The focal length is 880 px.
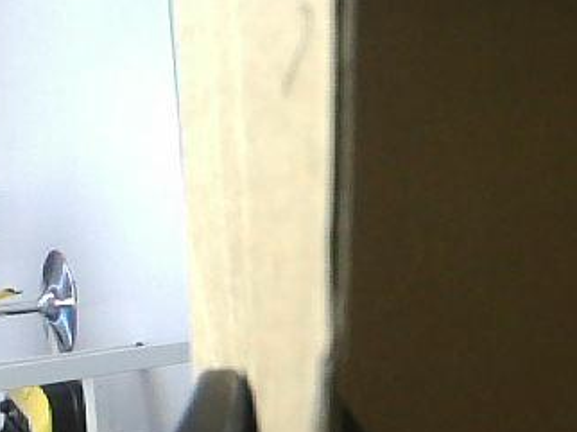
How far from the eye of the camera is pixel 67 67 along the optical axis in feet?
8.900

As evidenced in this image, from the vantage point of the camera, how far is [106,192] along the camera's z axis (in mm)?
2515

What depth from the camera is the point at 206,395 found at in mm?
106

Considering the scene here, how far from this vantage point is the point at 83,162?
265.1 centimetres

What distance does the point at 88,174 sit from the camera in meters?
2.617

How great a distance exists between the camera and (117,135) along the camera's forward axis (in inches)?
96.18

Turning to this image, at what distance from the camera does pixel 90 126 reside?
101.93 inches
